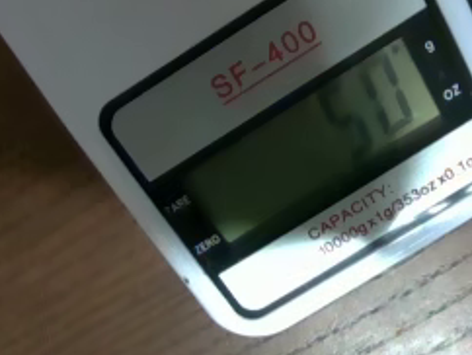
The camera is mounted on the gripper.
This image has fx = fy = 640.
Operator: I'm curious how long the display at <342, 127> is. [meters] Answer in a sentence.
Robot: The estimate for the length of the display at <342, 127> is 0.052 meters.
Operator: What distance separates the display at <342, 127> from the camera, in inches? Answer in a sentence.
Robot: The depth of the display at <342, 127> is 5.1 inches.
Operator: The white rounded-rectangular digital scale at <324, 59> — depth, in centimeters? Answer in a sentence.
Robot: From where the picture was taken, the white rounded-rectangular digital scale at <324, 59> is about 12.4 centimeters away.
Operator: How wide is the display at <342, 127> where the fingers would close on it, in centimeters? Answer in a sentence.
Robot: The display at <342, 127> measures 2.0 centimeters across.
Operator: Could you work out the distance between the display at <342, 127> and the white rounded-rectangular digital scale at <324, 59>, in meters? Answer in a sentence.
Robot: The vector from the display at <342, 127> to the white rounded-rectangular digital scale at <324, 59> has a length of 0.014 meters.
